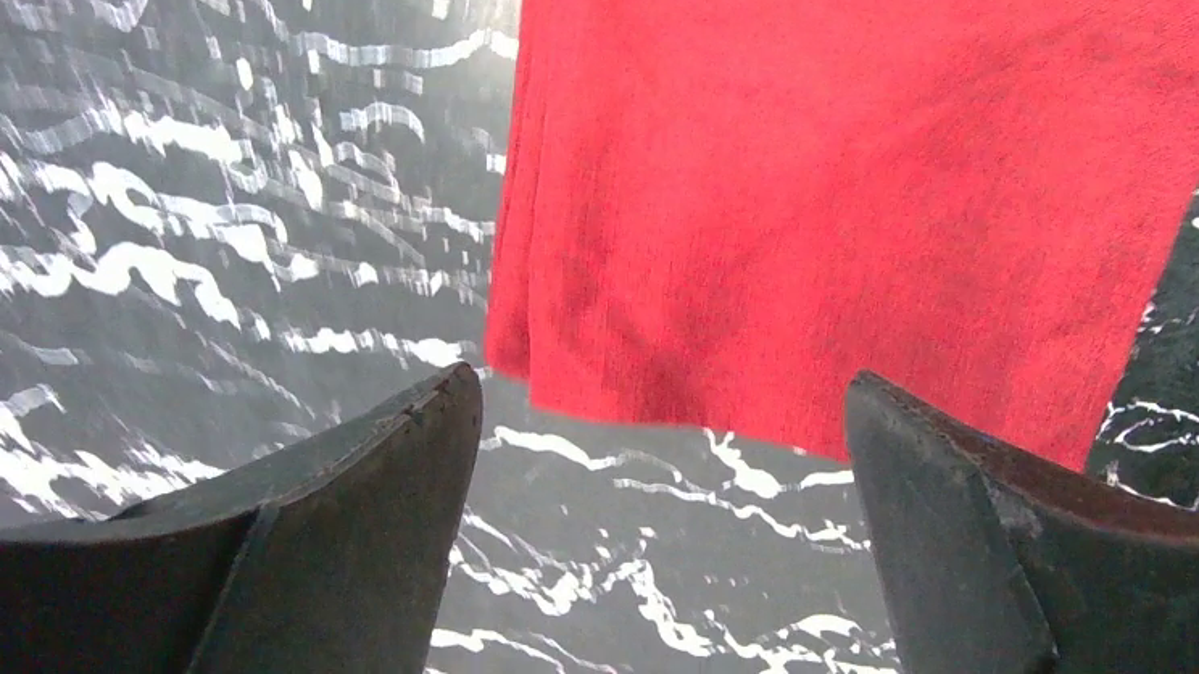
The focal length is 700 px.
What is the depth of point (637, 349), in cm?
31.1
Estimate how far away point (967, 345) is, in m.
0.290
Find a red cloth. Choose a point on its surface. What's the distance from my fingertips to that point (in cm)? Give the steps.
Where the fingertips would meet: pixel (659, 376), depth ~ 14.9 cm
Red cloth: pixel (871, 108), depth ~ 26.2 cm
Ahead = object depth - fingertip depth = 26.2 - 14.9 = 11.3 cm
Right of the fingertips ~ 7.8 cm
Down from the fingertips ~ -8.7 cm
Distance = sqrt(ahead**2 + right**2 + down**2) = sqrt(11.3**2 + 7.8**2 + (-8.7)**2) = 16.3 cm
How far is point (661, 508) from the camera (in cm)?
34.4
